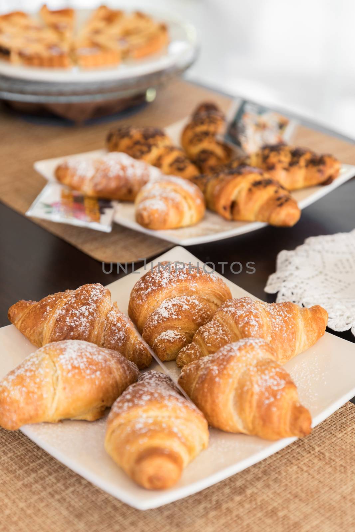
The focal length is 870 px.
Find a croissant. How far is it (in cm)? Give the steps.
Position in the image: (259, 324)
Edge pixels: (179, 352), (327, 320)
Apparent size = √((327 − 179)² + (352 − 320)²) = 151 px
True size ≈ 11.6 cm
Distance = focal length × true size ÷ apparent size = 870 × 11.6 ÷ 151 = 66.8 cm
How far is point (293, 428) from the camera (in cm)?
59.6
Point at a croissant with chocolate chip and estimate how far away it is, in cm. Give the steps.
Position in the image: (248, 196)
Edge pixels: (193, 179), (299, 212)
Apparent size = √((299 − 193)² + (212 − 179)²) = 111 px
True size ≈ 11.4 cm
Distance = focal length × true size ÷ apparent size = 870 × 11.4 ÷ 111 = 89.4 cm
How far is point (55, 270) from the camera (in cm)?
83.4
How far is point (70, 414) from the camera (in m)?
0.62
